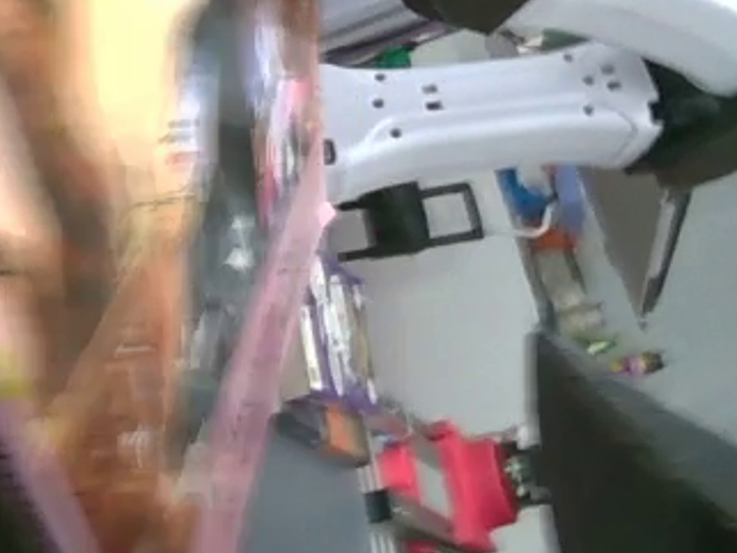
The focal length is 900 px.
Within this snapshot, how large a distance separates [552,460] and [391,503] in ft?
2.633

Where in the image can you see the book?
(63, 102)

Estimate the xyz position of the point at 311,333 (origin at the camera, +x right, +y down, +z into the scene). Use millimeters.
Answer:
(-46, 44, 710)

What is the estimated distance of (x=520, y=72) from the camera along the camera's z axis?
0.475 metres

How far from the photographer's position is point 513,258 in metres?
2.688

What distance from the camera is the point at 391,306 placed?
8.878 feet

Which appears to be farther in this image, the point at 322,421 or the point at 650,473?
the point at 322,421

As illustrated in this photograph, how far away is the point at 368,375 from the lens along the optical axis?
850mm

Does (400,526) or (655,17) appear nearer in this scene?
(655,17)

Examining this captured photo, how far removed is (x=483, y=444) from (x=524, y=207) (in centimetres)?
176.7

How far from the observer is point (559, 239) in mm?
2917

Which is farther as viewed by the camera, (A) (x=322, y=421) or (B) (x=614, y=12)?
(A) (x=322, y=421)

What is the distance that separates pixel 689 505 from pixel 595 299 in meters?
2.863

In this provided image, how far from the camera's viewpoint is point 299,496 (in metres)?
0.738

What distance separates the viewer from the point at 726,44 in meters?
0.424

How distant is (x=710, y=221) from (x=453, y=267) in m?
0.937

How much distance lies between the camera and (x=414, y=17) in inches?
29.91

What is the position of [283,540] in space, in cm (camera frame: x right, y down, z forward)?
(-6.4, 19.5, 68.1)
